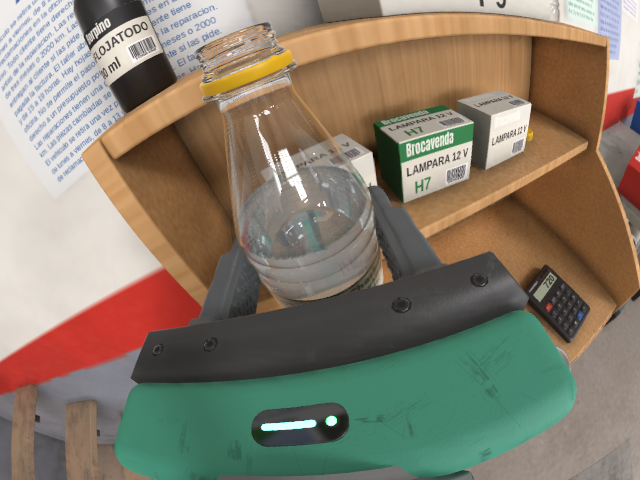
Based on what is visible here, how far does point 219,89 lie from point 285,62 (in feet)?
0.068

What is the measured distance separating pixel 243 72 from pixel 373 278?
0.336 ft

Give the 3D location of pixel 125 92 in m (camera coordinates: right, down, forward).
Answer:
(-0.148, -0.112, 0.142)

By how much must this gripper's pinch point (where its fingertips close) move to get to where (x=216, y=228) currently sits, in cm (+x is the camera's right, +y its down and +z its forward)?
(-11.3, -0.1, 13.5)

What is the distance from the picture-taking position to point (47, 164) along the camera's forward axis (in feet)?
0.691

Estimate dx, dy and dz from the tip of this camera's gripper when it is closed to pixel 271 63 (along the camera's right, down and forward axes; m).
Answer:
(-0.009, -0.037, -0.090)

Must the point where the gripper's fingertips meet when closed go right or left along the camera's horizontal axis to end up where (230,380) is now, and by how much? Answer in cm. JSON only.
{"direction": "left", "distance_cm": 1.7}

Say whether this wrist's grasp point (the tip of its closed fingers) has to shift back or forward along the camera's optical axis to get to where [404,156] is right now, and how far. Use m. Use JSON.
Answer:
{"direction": "forward", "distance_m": 0.096}

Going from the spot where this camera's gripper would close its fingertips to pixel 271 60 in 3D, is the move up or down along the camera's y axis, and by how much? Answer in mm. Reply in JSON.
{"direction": "up", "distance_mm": 37}

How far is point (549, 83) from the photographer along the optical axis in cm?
30.6

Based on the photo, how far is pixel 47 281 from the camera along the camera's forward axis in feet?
1.017

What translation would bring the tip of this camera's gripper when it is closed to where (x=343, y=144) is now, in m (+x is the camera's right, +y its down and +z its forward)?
(0.029, -0.084, 0.105)

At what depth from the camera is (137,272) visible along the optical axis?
38.2 centimetres

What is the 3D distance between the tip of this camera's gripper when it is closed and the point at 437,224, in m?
0.172

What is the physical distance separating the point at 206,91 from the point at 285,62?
0.025 meters

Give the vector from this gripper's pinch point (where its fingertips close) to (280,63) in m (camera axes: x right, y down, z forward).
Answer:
(-0.007, -0.038, -0.088)

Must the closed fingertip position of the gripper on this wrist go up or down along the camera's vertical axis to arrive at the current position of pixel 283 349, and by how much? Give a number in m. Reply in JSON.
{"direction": "down", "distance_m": 0.038}

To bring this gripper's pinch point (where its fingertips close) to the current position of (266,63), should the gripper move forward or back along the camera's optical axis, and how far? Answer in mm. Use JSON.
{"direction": "back", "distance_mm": 91}

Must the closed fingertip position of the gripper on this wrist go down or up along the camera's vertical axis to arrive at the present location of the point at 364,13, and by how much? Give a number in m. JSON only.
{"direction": "up", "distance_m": 0.157}

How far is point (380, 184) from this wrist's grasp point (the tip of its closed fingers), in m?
0.201
